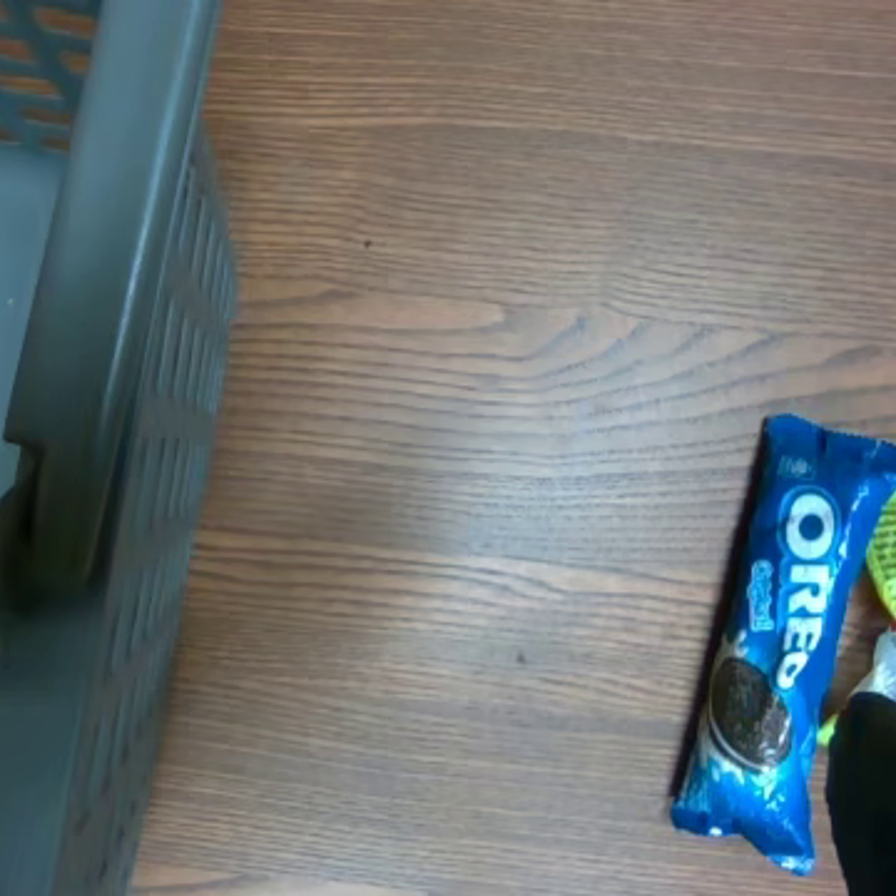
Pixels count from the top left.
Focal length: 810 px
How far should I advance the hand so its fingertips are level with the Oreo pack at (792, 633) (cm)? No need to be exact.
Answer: 21 cm or so.
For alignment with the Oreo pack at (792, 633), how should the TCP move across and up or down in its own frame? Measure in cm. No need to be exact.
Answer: Shift 18 cm to the right and 16 cm down.
